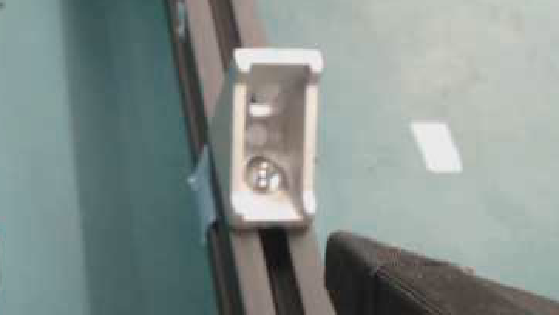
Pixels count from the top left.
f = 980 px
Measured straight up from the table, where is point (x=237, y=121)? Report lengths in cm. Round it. 5 centimetres
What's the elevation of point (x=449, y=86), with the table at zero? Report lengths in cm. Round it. 0 centimetres
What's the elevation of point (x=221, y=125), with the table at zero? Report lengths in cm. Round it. 5 centimetres
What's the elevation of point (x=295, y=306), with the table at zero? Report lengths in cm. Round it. 3 centimetres
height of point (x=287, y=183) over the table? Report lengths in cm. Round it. 4 centimetres
